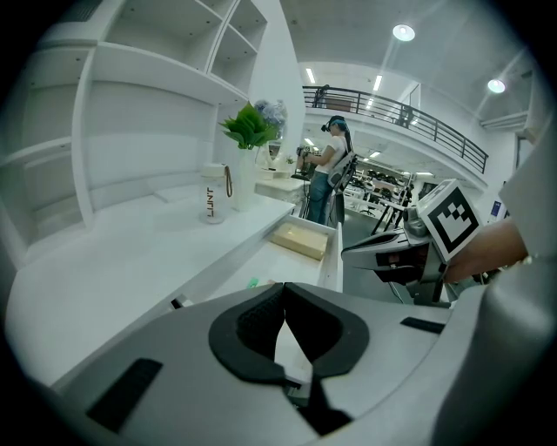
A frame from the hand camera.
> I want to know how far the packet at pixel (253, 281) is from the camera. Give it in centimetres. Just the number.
33.9
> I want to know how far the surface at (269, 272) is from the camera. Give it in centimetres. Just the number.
38.9
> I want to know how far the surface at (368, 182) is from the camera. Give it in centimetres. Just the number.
343.0
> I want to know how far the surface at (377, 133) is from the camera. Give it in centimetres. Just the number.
311.7
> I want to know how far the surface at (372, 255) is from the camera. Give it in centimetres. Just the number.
16.0
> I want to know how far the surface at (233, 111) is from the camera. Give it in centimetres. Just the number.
59.8
